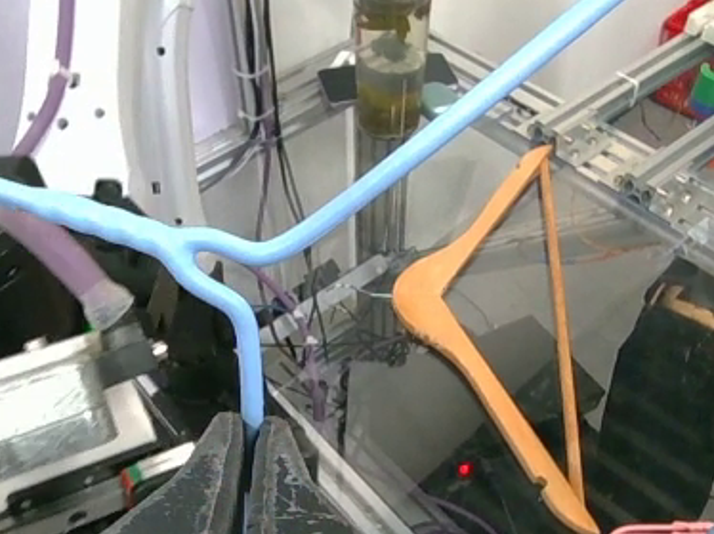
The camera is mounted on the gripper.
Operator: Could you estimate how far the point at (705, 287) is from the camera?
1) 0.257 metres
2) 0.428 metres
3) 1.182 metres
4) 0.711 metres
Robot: 4)
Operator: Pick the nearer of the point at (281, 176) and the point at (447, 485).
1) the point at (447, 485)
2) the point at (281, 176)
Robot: 1)
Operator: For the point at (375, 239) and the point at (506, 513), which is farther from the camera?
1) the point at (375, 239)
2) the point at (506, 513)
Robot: 1)
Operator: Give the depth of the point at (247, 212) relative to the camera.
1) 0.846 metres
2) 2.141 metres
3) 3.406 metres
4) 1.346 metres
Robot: 1)
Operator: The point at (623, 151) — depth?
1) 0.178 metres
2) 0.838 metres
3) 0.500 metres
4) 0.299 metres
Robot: 2)
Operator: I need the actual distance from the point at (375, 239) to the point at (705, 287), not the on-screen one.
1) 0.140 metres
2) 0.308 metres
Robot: 2)
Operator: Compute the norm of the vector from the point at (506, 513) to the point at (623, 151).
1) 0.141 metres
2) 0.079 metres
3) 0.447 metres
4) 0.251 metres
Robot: 3)
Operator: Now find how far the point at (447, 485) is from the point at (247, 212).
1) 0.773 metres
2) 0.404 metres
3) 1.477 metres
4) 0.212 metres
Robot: 2)
